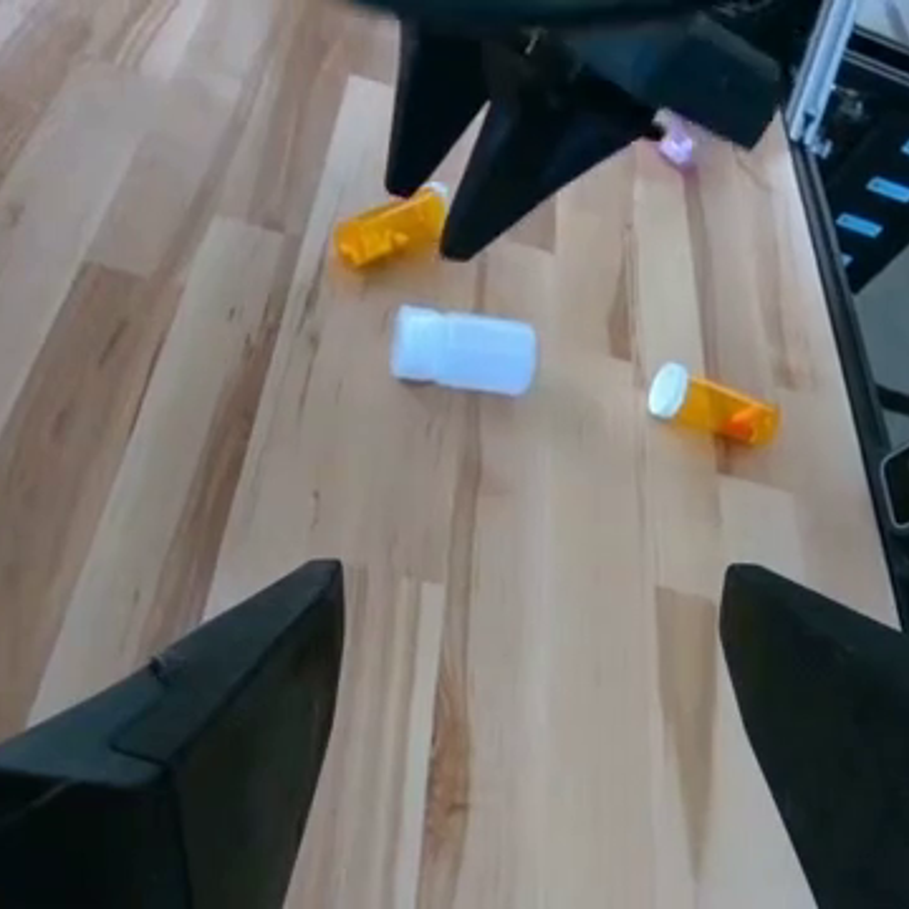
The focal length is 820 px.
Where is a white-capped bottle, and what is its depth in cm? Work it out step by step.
Position in the image: (465, 352)
Edges: (394, 341), (537, 361)
Size in pixels = sqrt((537 - 394)^2 + (361 - 341)^2) = 144 px
Actual size: about 6.4 cm
Distance from the camera = focal length * actual size / size in pixels = 820 * 6.4 / 144 = 36.4 cm
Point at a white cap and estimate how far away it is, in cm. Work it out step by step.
Position in the image: (415, 339)
Edges: (415, 380), (421, 310)
Size in pixels = sqrt((421 - 415)^2 + (380 - 310)^2) = 70 px
Actual size: about 3.1 cm
Distance from the camera = focal length * actual size / size in pixels = 820 * 3.1 / 70 = 36.3 cm
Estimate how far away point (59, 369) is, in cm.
32.4
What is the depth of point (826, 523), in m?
0.413
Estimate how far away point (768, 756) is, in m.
0.094
